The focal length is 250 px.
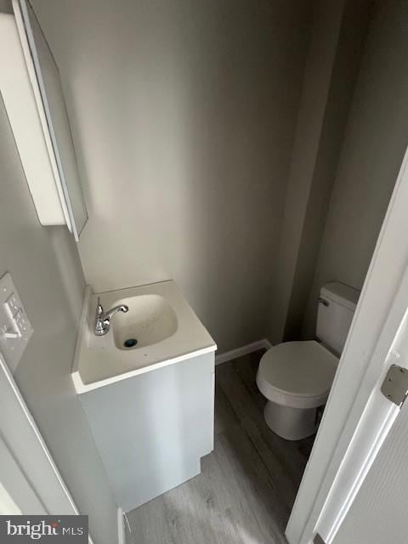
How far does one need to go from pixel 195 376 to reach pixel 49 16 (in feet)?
4.81

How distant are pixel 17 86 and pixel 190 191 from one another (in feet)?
2.84

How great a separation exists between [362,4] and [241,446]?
231cm

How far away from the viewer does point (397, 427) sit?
1.94 feet

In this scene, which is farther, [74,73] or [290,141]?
[290,141]

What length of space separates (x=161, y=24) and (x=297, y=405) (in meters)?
1.85

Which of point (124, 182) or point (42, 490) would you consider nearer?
point (42, 490)

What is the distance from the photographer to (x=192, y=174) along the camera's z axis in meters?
1.33

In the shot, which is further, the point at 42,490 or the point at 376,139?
the point at 376,139

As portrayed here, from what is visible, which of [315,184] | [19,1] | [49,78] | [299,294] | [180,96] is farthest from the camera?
[299,294]

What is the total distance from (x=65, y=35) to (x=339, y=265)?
1712 mm

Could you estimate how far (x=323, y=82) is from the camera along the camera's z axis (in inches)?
48.6

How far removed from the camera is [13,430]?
1.42ft

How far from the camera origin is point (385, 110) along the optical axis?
3.85 ft

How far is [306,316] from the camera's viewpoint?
1.86 metres

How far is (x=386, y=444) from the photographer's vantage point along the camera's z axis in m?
0.63

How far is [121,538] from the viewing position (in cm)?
108

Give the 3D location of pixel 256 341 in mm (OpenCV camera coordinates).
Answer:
(449, 595, 2125)

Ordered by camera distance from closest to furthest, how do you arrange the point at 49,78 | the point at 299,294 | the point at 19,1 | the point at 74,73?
the point at 19,1, the point at 49,78, the point at 74,73, the point at 299,294

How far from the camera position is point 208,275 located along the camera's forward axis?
1.66 m

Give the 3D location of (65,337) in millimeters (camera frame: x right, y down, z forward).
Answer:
(-464, 221, 832)

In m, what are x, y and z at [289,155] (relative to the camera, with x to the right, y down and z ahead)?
(0.52, -0.71, 1.51)

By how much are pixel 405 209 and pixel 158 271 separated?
4.07ft
